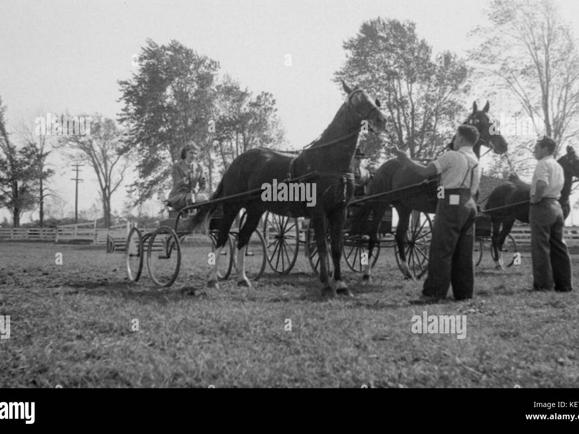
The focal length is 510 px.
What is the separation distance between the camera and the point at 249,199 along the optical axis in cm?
856

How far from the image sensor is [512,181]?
1152cm

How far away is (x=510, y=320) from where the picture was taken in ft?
18.1

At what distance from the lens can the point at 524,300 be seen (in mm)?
6946

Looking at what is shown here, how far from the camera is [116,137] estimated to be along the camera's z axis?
43.3 meters

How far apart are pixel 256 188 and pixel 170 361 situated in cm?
474

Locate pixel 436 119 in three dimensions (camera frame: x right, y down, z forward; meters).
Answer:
(7.72, -5.15, 26.73)

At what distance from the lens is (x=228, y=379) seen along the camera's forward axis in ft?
11.7

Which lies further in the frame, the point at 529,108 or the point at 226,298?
the point at 529,108

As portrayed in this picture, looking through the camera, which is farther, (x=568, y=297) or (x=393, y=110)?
(x=393, y=110)

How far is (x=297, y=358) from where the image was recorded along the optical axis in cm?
405

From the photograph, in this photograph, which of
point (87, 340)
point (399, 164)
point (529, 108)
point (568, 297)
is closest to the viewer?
point (87, 340)

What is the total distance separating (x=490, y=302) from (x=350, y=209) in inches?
175

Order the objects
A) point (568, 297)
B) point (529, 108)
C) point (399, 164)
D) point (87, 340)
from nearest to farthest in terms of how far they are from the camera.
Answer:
point (87, 340)
point (568, 297)
point (399, 164)
point (529, 108)

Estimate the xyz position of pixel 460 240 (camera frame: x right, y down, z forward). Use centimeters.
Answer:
(233, 33, 694)

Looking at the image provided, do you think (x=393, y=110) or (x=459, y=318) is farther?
(x=393, y=110)

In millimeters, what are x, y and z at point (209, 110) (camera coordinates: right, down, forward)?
(-5244, -7016, 33273)

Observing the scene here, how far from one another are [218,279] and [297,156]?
3456 mm

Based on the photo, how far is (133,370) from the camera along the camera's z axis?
3737mm

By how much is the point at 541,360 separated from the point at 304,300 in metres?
3.51

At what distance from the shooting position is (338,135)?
7.53 metres

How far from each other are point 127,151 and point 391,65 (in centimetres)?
1801

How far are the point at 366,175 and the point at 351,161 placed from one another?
148 inches
